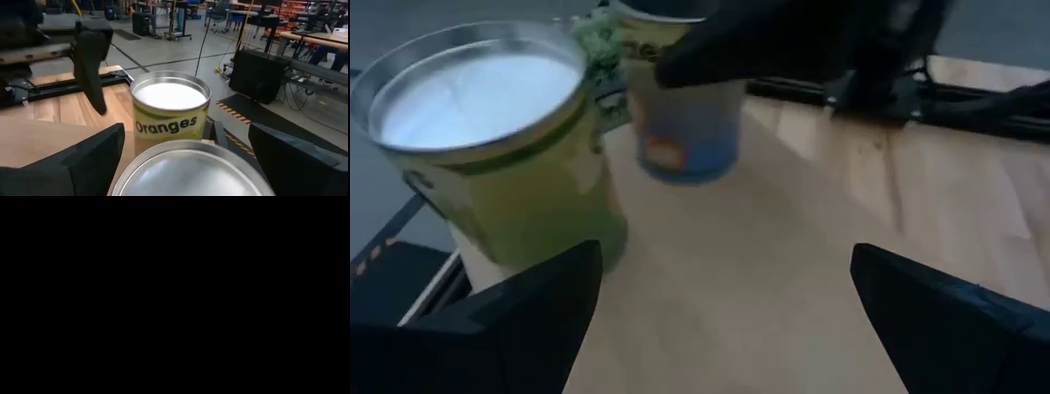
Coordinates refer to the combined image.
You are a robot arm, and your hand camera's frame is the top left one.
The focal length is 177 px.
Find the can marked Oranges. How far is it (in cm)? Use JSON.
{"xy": [169, 111], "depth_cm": 12.3}
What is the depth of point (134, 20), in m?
4.891
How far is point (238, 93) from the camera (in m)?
2.470
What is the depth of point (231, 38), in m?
5.143
